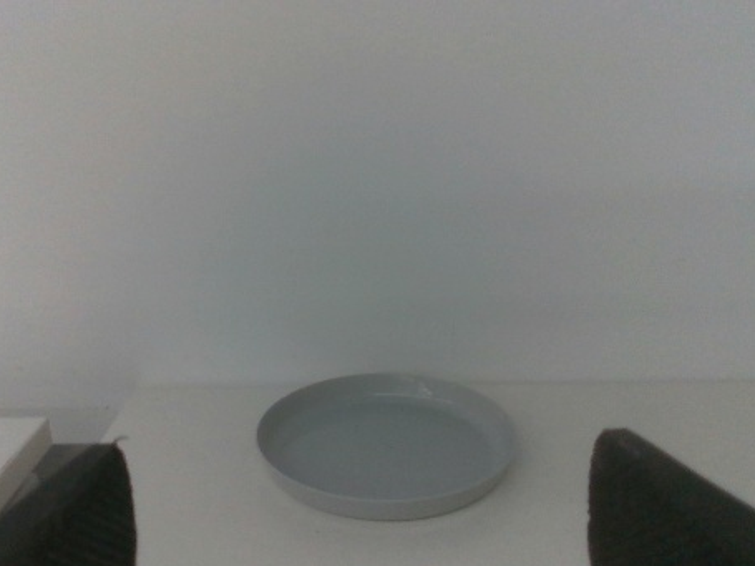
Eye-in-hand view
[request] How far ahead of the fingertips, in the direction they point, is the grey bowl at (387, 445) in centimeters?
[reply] around 37.6 centimetres
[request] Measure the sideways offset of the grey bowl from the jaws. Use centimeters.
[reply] 3.4 centimetres right
